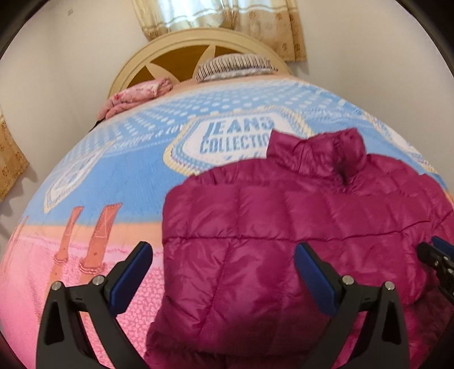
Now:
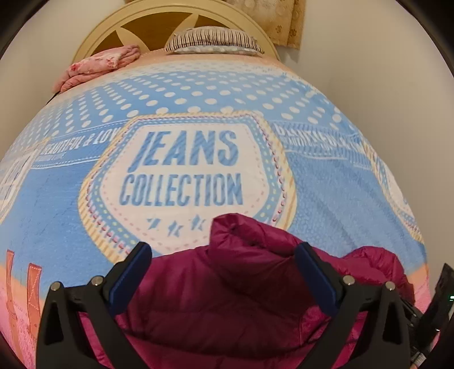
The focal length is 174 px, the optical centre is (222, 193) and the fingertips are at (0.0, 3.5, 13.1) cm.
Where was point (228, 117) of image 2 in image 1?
[262, 110]
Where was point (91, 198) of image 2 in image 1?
[175, 154]
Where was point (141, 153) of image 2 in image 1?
[209, 131]
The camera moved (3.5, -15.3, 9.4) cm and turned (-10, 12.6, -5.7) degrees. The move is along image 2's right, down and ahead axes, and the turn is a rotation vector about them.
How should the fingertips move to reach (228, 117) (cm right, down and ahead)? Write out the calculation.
Same point in image 1: (262, 110)
Lens distortion: too large to triangulate
Depth by eye ≈ 32.1 cm
Right of the camera ≈ 1.3 cm
Down from the camera ≈ -15.2 cm
From the fingertips = (right, down, depth) - fingertips = (1.3, -15.2, 32.1) - (0.0, 3.5, 13.1) = (1.3, -18.7, 19.0) cm
Between the fingers? no
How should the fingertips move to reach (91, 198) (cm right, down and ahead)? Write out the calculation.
Same point in image 1: (175, 154)
Lens distortion: large, but it has little effect on this depth
With the camera's turn undone = (175, 154) rotated by (10, -12.6, 5.7) degrees = (133, 108)
Shift in y = 108 - 198 = -90 px
Pixels from centre = 108 - 193 = -85 px
Depth = (focal length × move down - pixels from centre × move ahead) / shift = (174 × (-15.3) - (-85) × 9.4) / (-90) = (-2662.2 - (-799)) / (-90) = -1863.2 / (-90) = 20.7 cm
Right of the camera ≈ -19.7 cm
Down from the camera ≈ 0.8 cm
From the fingertips = (right, down, depth) - fingertips = (-19.7, 0.8, 20.7) - (0.0, 3.5, 13.1) = (-19.7, -2.7, 7.6) cm
Between the fingers? no
